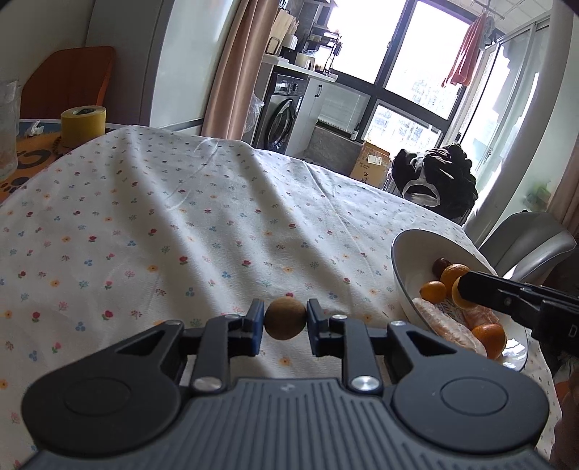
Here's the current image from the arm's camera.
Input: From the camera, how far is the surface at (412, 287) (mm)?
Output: Estimated at 258mm.
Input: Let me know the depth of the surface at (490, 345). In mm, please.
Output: Maybe 178mm.
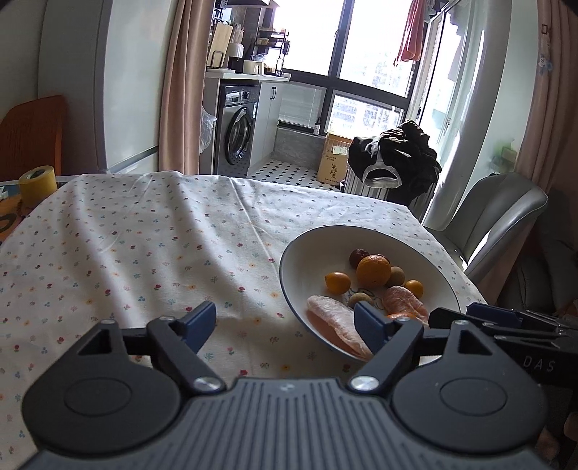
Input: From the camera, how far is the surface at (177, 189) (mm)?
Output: Estimated at 406mm.
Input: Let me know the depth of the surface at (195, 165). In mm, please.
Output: Maybe 1282mm.
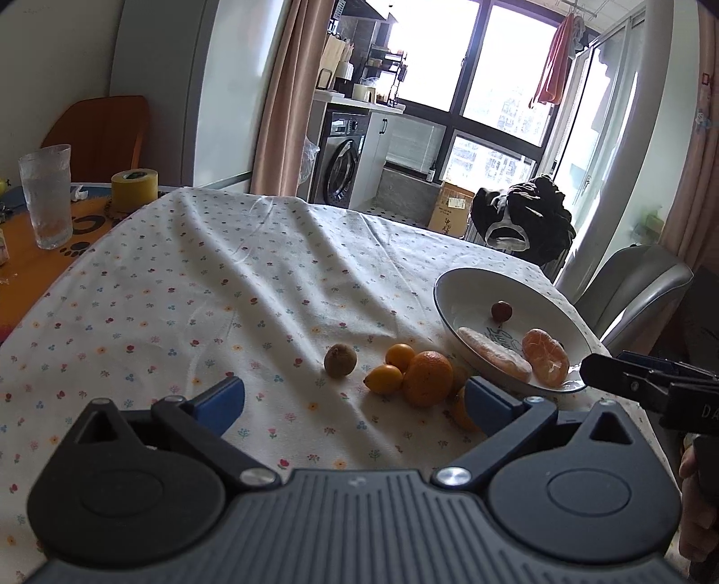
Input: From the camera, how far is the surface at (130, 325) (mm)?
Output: Estimated at 241mm.
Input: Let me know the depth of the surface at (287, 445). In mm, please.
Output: Maybe 202mm.
